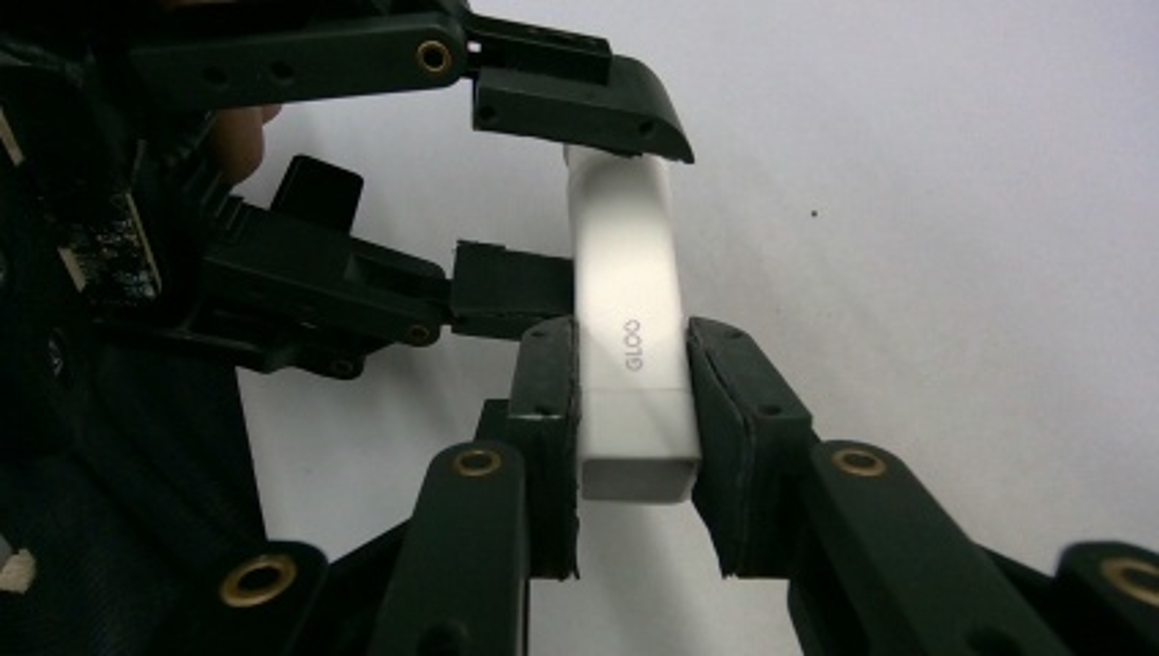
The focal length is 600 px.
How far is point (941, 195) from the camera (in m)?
0.20
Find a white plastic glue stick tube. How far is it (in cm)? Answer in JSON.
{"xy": [638, 449], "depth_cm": 7.6}
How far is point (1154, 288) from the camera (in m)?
0.18
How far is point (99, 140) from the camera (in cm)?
9.2
